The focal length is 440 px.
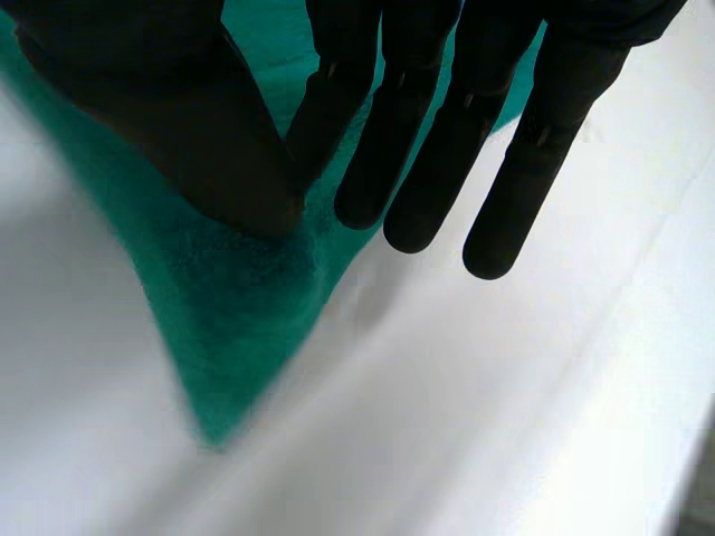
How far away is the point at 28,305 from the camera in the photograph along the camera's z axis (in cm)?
14.5

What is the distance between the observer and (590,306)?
0.930 ft

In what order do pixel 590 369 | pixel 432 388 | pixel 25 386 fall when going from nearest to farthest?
pixel 25 386 → pixel 432 388 → pixel 590 369

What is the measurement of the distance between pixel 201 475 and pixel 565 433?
0.653ft

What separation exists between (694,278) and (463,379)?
0.26 meters

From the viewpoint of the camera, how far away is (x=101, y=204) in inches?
6.33

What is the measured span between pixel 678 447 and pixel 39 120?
0.40 meters

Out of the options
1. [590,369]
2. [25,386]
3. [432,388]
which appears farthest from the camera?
[590,369]

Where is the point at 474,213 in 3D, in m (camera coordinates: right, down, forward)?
(0.069, -0.029, 0.252)

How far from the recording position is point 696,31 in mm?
481

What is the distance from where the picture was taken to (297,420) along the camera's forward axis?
178 mm

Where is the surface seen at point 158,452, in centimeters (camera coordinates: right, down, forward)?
(-6.8, 6.6, 15.2)

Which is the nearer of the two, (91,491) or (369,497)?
(91,491)

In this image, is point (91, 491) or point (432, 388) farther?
point (432, 388)

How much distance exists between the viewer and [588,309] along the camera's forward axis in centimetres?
28.2

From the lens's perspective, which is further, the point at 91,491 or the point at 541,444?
the point at 541,444

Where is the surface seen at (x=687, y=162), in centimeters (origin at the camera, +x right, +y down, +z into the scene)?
(30.3, -9.3, 39.6)

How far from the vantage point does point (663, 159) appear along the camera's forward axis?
37.3cm

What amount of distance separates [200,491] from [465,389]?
13.0cm

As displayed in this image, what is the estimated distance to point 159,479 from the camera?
15.0 centimetres

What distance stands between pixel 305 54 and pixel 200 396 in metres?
0.17

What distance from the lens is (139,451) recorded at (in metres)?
0.15

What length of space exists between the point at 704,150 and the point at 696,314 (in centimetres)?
17.9
